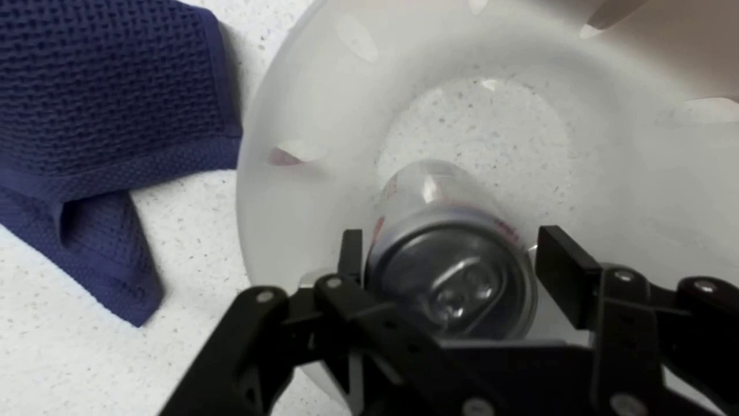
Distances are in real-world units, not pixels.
(1) Between point (x=342, y=63) and point (x=515, y=155), what's the distance?
Solution: 0.104 meters.
(2) What is the depth value of point (x=242, y=299)?
Solution: 0.113 meters.
(3) Please report the distance between the lens and point (x=350, y=386).
Solution: 0.108 meters.
(4) between point (x=515, y=155) and point (x=149, y=360) which is further from camera
Solution: Point (x=149, y=360).
(5) Could you estimate how far point (x=381, y=245) is from the camera?
Solution: 0.157 meters.
